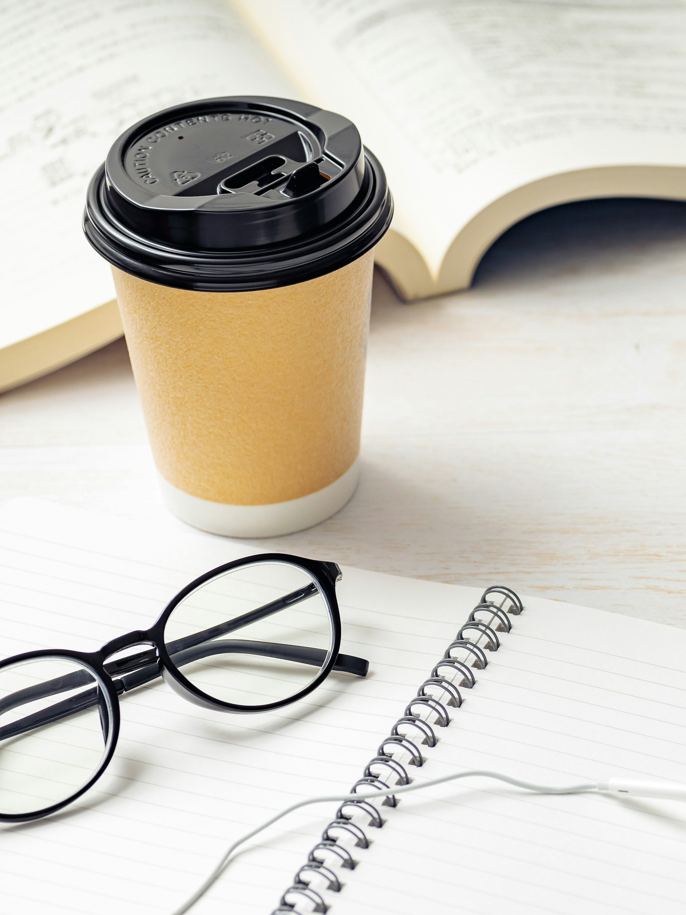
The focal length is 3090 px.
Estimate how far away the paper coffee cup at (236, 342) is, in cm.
88.7
